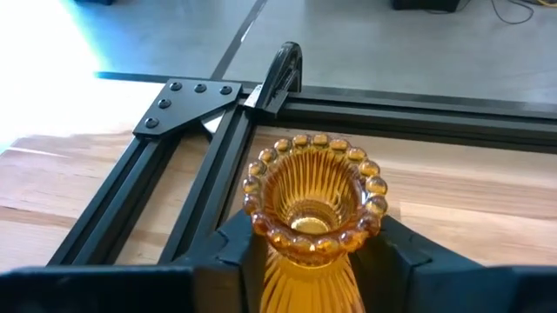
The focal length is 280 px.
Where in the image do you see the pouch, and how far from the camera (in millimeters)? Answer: I'd need a view that shows the pouch, and this one doesn't.
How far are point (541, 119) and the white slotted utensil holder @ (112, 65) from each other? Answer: No white slotted utensil holder in view, so I can't say.
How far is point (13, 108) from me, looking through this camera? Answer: ~250 mm.
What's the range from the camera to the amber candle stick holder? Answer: ~95 mm.
